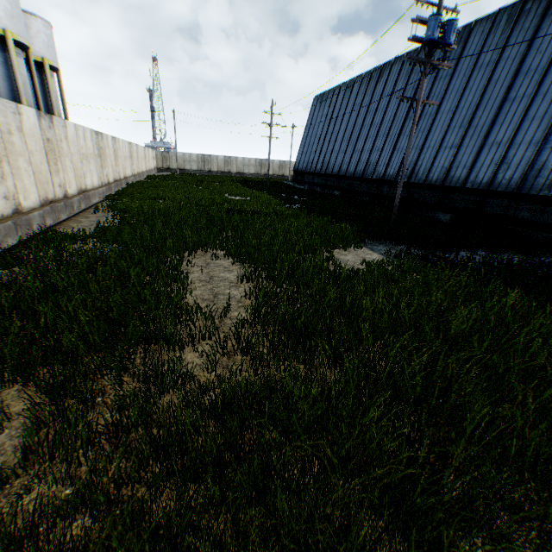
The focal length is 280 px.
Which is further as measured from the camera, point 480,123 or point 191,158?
point 191,158

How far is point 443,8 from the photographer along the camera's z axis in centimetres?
1147

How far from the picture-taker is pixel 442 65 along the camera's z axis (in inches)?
476

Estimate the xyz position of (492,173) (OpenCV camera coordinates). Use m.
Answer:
(11.29, -5.32, 14.37)

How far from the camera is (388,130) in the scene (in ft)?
73.4

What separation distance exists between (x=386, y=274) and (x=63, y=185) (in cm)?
1226

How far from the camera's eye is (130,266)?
21.3ft

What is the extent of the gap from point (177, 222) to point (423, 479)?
10.1 m

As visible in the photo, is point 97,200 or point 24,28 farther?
point 24,28

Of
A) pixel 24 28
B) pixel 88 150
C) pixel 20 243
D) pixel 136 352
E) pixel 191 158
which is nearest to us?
pixel 136 352

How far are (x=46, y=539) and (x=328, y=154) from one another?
33983mm

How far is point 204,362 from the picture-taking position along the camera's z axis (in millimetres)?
3869

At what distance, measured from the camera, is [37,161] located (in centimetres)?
895

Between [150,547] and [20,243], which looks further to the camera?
[20,243]

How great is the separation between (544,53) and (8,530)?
875 inches

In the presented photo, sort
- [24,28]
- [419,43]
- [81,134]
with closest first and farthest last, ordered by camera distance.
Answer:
[419,43] → [81,134] → [24,28]

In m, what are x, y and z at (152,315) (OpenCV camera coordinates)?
(-2.06, 0.65, 4.60)

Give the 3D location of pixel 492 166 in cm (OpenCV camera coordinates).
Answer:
(1142, -581, 1459)

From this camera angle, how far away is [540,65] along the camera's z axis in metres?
13.3

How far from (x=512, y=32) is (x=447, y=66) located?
22.3 ft

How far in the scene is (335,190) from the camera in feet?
93.5

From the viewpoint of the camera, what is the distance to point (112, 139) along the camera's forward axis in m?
18.9

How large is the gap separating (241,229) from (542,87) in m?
15.9
